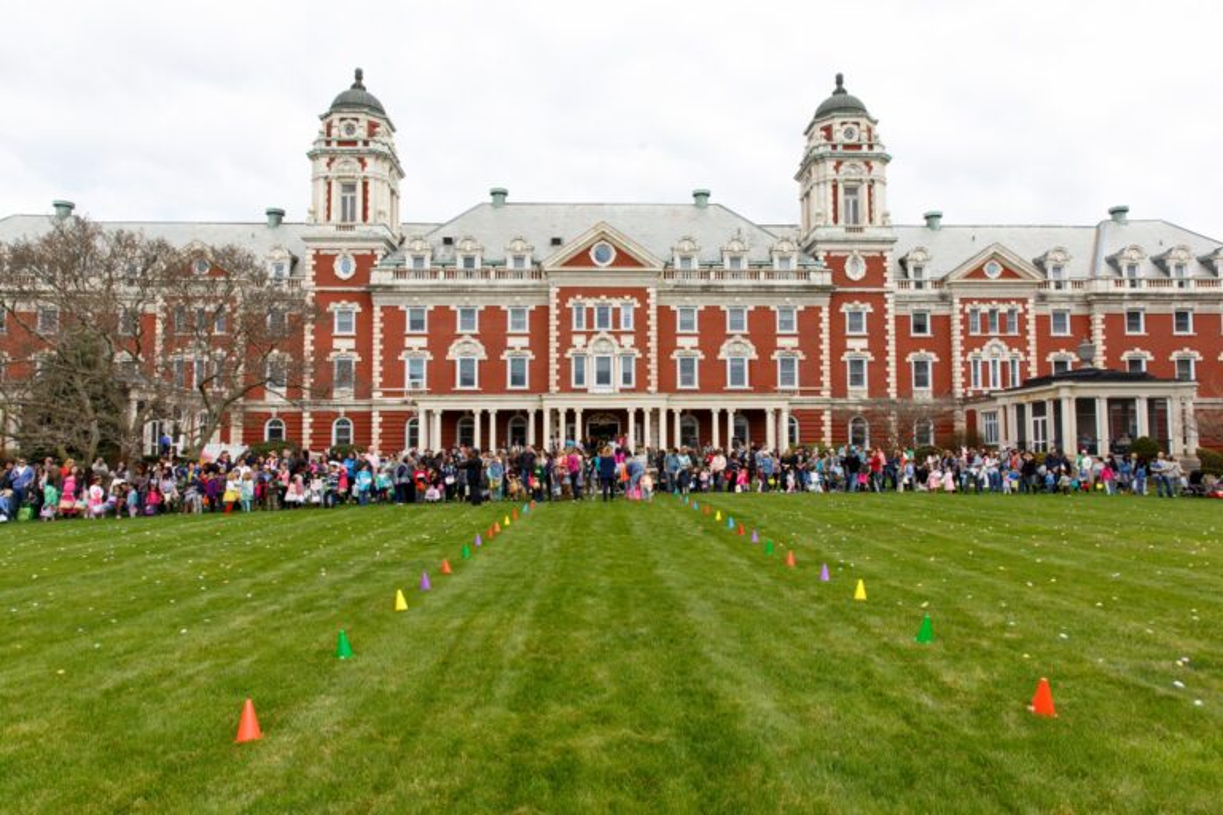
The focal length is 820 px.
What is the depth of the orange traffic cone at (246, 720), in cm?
564.1
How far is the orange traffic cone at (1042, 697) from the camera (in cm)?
593.0
